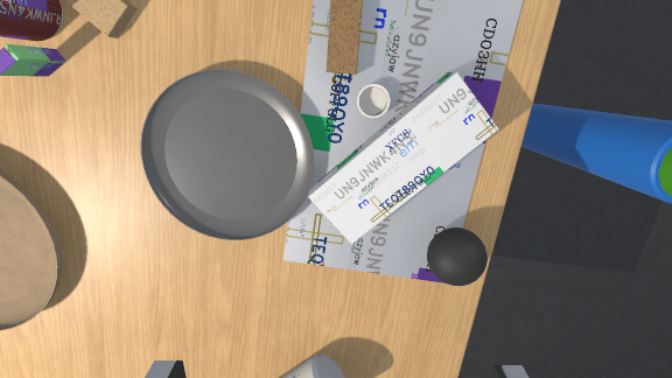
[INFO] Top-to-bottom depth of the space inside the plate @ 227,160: 1.3 cm
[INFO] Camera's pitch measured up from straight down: 16°
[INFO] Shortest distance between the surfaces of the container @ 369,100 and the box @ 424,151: 1.2 cm
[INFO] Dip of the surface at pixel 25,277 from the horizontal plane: 0°
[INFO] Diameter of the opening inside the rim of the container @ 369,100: 3.1 cm
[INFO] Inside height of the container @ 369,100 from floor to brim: 1.3 cm
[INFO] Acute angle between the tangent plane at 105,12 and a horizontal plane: 0°
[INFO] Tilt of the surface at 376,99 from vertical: 90°
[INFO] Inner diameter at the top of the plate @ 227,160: 19.2 cm
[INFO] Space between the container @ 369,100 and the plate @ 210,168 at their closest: 5.9 cm
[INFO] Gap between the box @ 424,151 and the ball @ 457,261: 5.9 cm
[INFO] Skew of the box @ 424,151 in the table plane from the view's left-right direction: 41°
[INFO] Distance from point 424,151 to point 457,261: 12.4 cm
